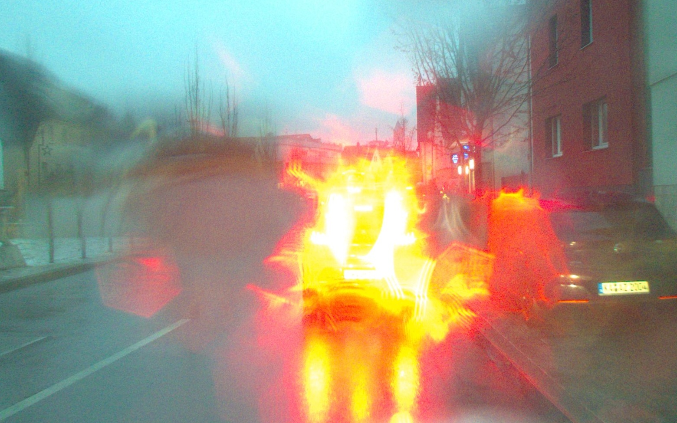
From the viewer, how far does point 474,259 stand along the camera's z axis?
46.8 ft

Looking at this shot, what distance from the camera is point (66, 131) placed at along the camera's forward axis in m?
54.4

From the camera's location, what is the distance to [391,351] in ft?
30.6

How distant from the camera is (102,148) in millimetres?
63959

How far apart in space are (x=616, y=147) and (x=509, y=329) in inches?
375

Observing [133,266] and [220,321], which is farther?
[133,266]

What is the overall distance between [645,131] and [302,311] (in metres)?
9.35

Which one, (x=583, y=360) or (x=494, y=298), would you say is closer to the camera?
(x=583, y=360)

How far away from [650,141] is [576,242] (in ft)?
28.3

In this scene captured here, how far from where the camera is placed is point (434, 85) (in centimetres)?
1427

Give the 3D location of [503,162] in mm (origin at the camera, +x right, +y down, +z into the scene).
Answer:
(6779, -1903, 28583)

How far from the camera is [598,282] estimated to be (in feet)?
23.7

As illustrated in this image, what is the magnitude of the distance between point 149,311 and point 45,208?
1607 cm

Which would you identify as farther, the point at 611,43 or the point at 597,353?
the point at 611,43

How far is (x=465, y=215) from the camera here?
111 feet

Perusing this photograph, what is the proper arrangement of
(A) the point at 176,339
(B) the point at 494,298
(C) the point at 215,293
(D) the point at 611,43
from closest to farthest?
(A) the point at 176,339, (B) the point at 494,298, (C) the point at 215,293, (D) the point at 611,43

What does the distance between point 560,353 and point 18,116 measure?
2164cm

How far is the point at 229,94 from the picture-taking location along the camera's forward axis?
35.9m

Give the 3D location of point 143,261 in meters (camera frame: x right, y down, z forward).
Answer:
(-4.34, 1.06, 15.85)

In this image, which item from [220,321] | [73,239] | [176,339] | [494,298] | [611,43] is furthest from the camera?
[73,239]

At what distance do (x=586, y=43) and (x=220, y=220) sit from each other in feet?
52.6

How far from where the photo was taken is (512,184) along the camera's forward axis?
2842 centimetres

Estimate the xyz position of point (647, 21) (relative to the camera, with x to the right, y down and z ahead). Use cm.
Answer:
(273, -161, 605)
